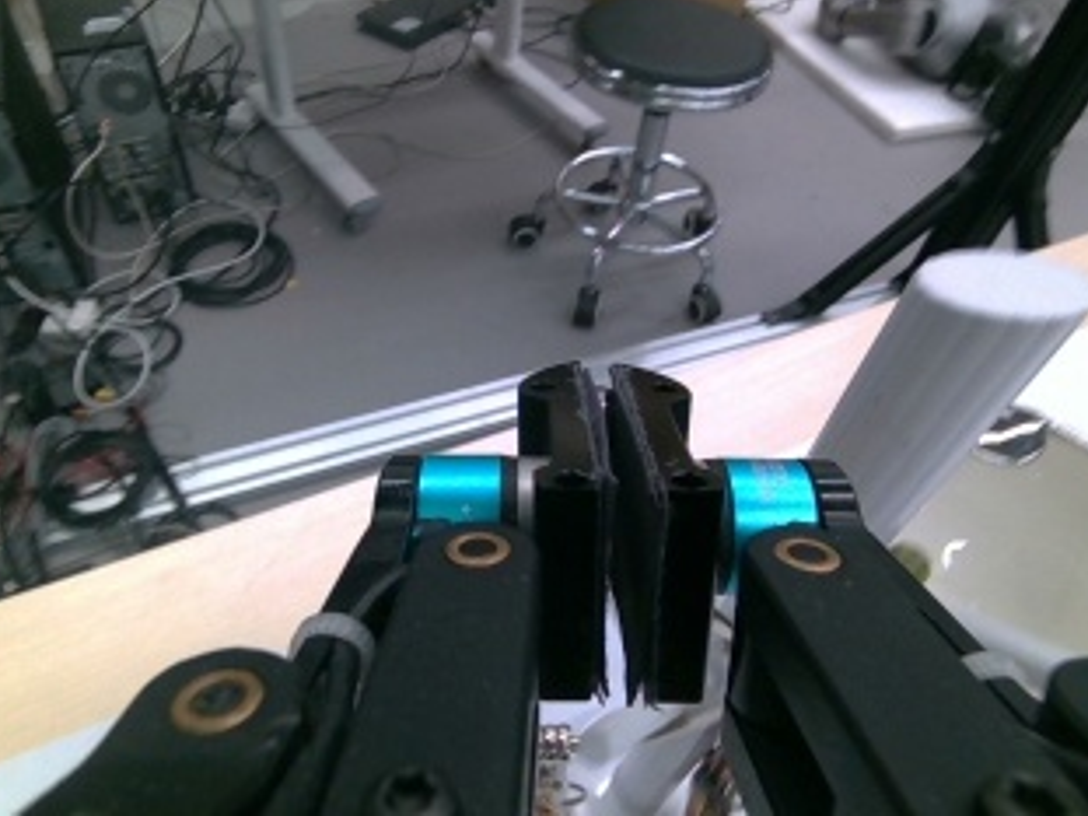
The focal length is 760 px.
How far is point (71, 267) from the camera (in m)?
1.305
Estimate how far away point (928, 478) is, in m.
0.114
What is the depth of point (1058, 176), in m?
1.837
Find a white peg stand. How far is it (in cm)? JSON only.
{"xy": [995, 302], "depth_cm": 9.5}
